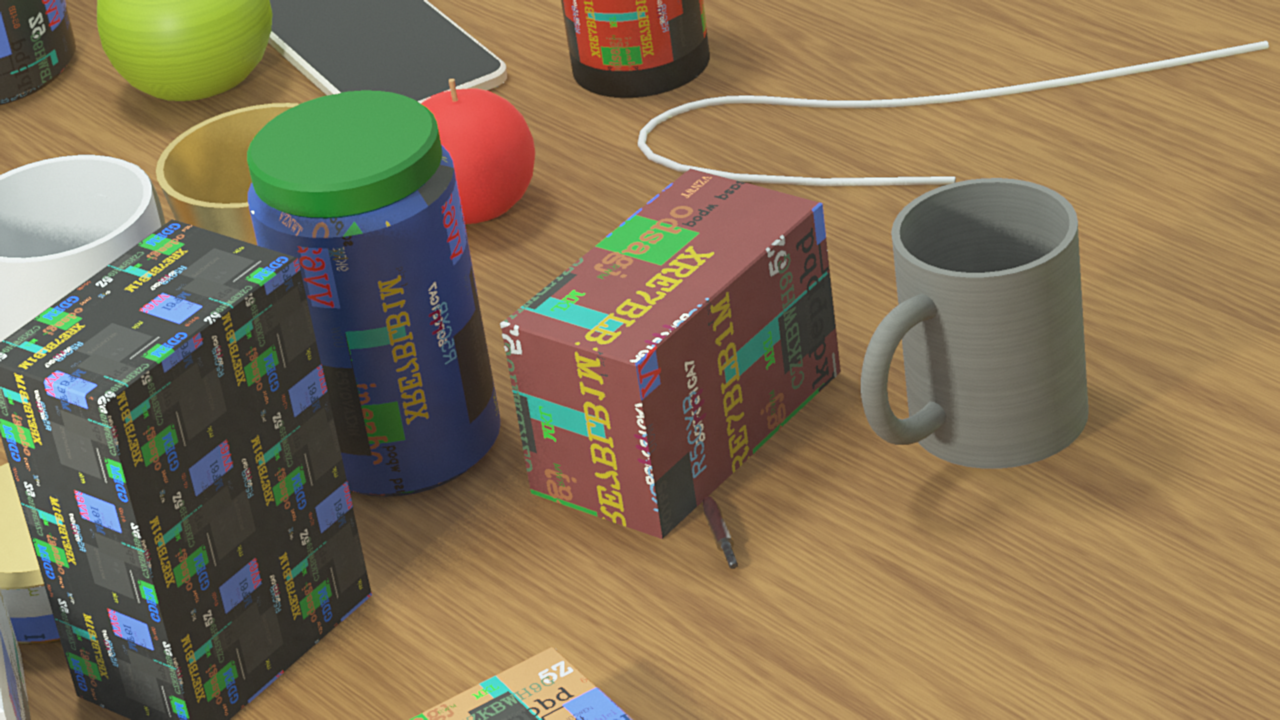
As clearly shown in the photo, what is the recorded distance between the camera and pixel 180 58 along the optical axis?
4.916 feet

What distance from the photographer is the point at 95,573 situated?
1.113 m

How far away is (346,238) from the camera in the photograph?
1.175 m

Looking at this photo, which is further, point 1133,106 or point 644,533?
point 1133,106

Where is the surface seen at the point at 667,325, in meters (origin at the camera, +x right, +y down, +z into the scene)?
(0.010, -0.013, 1.176)

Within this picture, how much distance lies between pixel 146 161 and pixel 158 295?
409 millimetres

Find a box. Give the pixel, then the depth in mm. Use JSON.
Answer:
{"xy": [182, 475], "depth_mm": 1091}

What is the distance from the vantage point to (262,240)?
119.8cm

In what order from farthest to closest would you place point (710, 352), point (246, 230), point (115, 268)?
point (246, 230) > point (710, 352) > point (115, 268)

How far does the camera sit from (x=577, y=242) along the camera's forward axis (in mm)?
1390

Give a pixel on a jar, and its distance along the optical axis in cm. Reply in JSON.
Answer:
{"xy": [381, 283], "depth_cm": 118.8}

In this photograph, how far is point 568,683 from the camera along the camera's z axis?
1097mm

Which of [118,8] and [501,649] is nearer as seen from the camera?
[501,649]

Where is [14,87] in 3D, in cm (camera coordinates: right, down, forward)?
(-30.8, -13.4, 155.6)

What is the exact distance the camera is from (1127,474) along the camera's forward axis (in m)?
1.201

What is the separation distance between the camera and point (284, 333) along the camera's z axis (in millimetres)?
1117

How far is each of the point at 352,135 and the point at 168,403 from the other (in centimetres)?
16.4

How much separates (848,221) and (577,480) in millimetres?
224

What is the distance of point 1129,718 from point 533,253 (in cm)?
40.6
